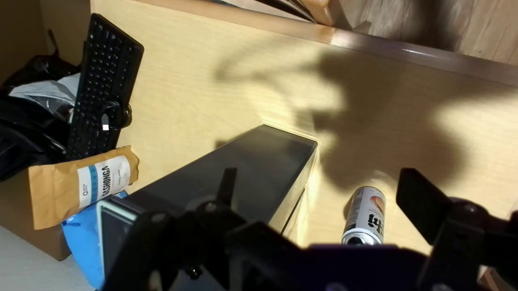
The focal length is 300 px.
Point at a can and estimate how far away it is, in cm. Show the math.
Location: (366, 214)
Opposite edges: (347, 214), (384, 217)
Size in pixels = sqrt((384 - 347)^2 + (217 - 214)^2) = 37 px
Real size ≈ 5.6 cm
Distance = focal length * real size / size in pixels = 300 * 5.6 / 37 = 45.4 cm
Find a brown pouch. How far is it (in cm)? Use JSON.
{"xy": [81, 182], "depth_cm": 66.7}
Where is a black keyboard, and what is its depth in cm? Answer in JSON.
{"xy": [105, 85], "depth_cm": 68.6}
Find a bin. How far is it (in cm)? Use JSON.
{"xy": [259, 161], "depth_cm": 42.0}
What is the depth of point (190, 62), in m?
0.602
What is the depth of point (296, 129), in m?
0.559
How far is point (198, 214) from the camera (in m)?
0.112
